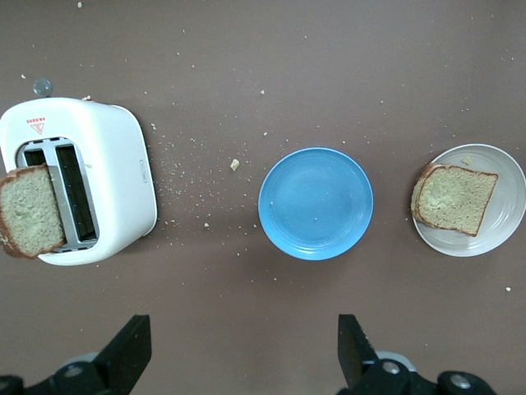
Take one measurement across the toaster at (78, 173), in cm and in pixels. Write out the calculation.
Physical size ≈ 21.2 cm
Endpoints: (60, 98), (100, 259)
Apparent size = √((100 − 60)² + (259 − 98)²) = 166 px
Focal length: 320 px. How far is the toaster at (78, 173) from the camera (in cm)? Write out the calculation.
Depth = focal length × physical size / apparent size = 320 × 21.2 / 166 = 40.9 cm
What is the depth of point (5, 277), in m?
0.61
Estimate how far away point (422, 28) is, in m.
0.52
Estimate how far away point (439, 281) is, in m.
0.59
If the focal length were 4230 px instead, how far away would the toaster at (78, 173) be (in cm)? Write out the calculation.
Depth = focal length × physical size / apparent size = 4230 × 21.2 / 166 = 540.2 cm
